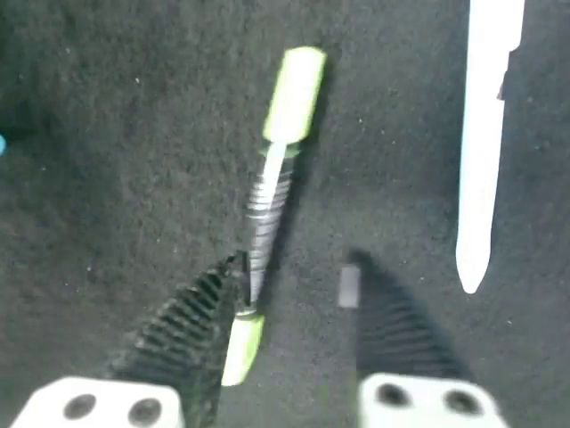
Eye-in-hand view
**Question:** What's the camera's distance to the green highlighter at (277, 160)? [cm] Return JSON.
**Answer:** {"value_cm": 13.5}

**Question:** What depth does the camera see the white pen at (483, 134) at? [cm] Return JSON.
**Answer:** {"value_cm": 13.1}

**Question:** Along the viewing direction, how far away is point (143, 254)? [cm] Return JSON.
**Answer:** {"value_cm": 16.0}

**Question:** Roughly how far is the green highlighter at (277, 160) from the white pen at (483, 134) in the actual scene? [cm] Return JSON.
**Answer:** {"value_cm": 6.8}

